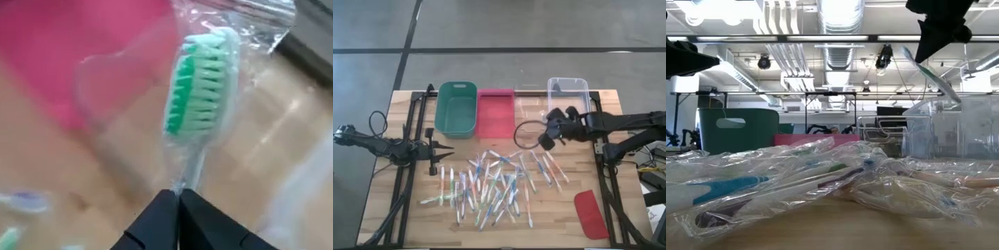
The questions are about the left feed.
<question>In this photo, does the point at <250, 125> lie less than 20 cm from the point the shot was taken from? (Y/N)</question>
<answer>N</answer>
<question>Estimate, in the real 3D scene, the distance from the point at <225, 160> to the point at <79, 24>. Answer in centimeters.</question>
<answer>22.1 cm</answer>
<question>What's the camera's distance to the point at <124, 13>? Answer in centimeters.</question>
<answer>I'd estimate 40.7 cm.</answer>
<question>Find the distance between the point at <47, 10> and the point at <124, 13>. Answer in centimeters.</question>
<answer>8.7 cm</answer>
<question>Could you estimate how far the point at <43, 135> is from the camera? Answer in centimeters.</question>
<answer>About 33.3 cm from the camera.</answer>
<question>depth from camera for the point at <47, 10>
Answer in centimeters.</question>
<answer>It's roughly 39.5 cm from the lens.</answer>
